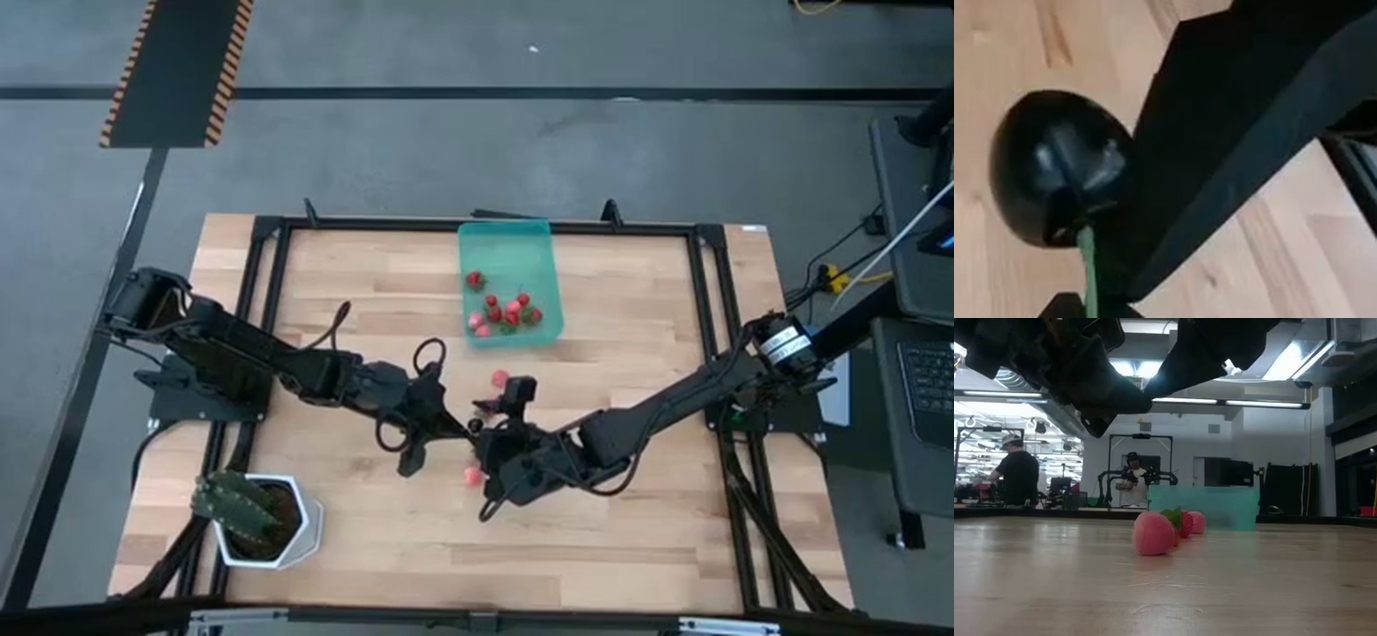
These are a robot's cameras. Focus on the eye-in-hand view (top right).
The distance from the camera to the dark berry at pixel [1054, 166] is 9.6 centimetres.
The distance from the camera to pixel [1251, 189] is 11.4 centimetres.
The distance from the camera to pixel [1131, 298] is 10.3 centimetres.
